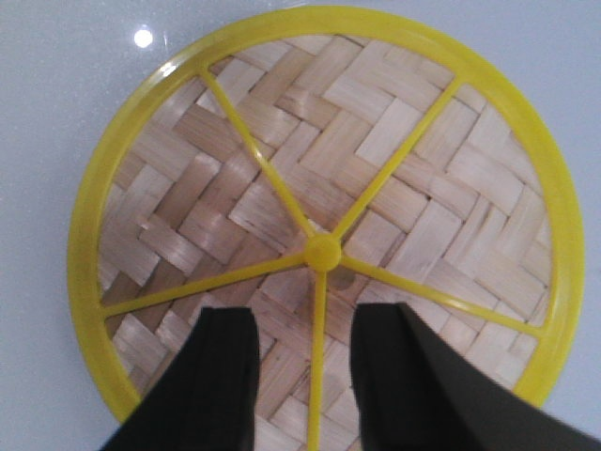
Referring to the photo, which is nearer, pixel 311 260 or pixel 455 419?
pixel 455 419

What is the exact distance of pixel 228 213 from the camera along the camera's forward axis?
18.3 cm

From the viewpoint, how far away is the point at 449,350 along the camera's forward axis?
3.52 inches

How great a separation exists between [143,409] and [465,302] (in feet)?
0.454

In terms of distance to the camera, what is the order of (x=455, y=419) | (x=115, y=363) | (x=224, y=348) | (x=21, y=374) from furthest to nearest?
(x=21, y=374) → (x=115, y=363) → (x=224, y=348) → (x=455, y=419)

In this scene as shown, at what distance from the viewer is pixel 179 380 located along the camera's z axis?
0.085 metres

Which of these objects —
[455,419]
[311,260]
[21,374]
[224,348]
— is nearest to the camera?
[455,419]

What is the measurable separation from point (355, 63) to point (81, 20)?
0.451 ft

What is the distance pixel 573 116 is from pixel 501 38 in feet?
0.163

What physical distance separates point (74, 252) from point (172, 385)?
0.137 meters

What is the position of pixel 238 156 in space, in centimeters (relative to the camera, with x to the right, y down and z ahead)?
(-2.4, -2.4, 18.7)

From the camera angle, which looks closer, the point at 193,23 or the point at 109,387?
the point at 109,387

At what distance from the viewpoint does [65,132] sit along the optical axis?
0.223 meters

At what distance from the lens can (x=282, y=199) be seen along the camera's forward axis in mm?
179

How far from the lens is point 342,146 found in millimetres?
185

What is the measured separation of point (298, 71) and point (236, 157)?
0.046 meters

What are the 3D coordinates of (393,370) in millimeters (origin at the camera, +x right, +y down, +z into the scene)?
(19, 30, 91)

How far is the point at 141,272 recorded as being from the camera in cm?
19.1

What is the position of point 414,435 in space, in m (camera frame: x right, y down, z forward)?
(0.019, 0.036, 0.076)

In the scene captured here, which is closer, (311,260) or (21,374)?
(311,260)

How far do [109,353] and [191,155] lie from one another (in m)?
0.089

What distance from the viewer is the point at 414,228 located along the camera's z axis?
0.590 feet

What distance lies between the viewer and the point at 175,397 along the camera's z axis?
3.18 inches
